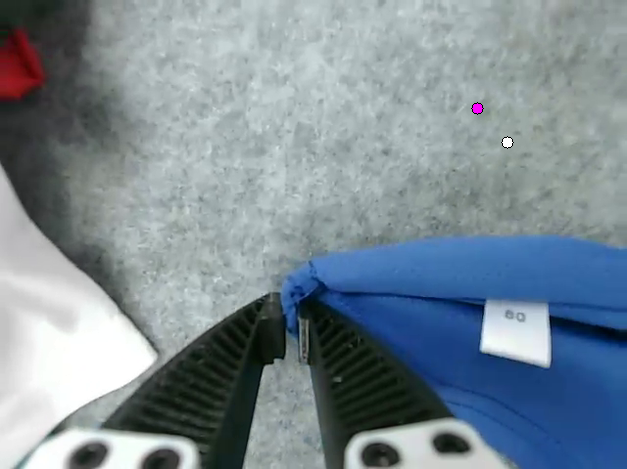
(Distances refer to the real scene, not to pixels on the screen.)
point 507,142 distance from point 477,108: 12 mm
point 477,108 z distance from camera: 119 mm
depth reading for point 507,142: 120 mm
